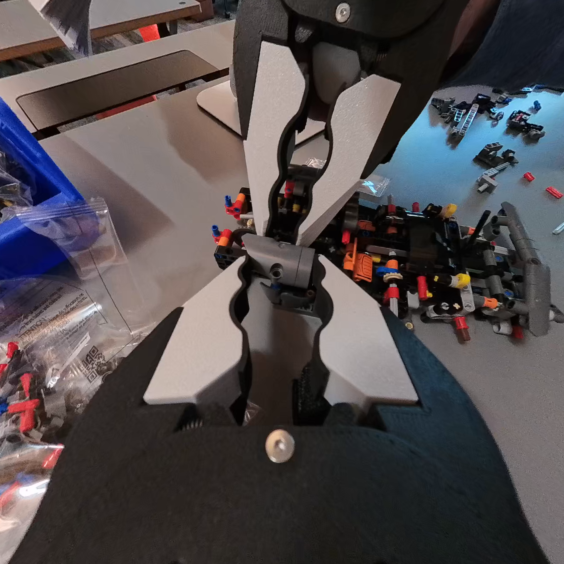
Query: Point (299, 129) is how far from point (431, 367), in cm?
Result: 13.7
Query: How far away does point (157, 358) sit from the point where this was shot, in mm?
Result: 72
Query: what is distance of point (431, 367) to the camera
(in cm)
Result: 7.0
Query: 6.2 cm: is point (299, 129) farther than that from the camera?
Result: Yes
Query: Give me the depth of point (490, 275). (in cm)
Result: 18.1
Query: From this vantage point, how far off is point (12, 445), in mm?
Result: 120
